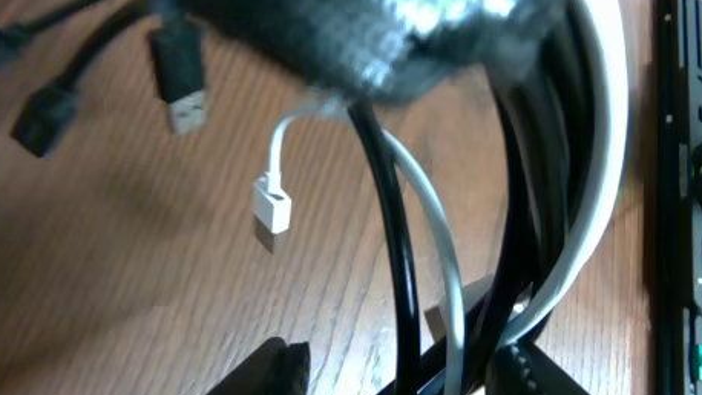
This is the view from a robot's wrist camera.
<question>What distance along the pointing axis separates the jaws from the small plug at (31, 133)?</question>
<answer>Close to 9.7 cm.</answer>
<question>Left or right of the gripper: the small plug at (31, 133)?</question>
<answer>The answer is left.</answer>
